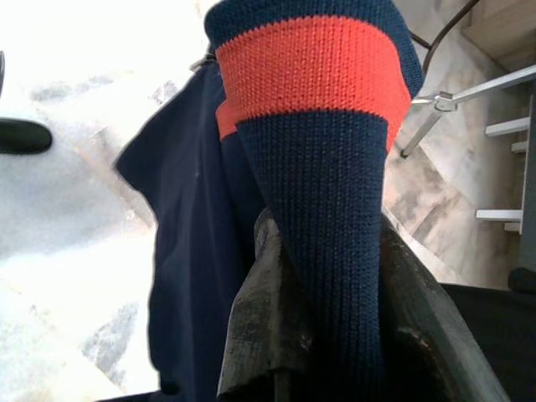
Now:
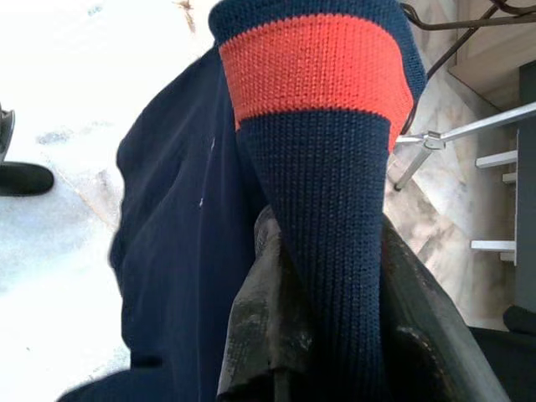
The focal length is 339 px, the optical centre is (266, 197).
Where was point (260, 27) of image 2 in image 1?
moved
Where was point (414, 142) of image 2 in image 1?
[425, 104]
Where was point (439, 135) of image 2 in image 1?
[451, 95]
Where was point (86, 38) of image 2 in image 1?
out of view
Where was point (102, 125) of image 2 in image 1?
[100, 82]
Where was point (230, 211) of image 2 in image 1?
moved
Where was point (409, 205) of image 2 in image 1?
[415, 173]
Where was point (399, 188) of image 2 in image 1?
[405, 155]
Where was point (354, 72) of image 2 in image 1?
moved
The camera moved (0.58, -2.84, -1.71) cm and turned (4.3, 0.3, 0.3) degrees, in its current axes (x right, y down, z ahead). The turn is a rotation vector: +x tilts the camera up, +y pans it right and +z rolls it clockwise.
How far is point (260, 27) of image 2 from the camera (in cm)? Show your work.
Match in image 1: it moved, so can't triangulate
Estimated depth ≈ 6.0 cm
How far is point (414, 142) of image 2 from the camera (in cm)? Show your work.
Match in image 1: (425, 104)
Lens distortion: small
Corrected for the turn = (425, 104) rotated by (-4.3, -0.3, -0.3) degrees = (420, 130)
Disparity in y = 130 - 142 = -12 px
Pixels from centre = 130 - 197 = -67 px
Depth = (focal length · move down - pixels from centre · move ahead) / disparity = (339 · (-2.84) - (-67) · (-1.71)) / (-12) = (-962.76 - 114.57) / (-12) = -1077.33 / (-12) = 89.8 cm
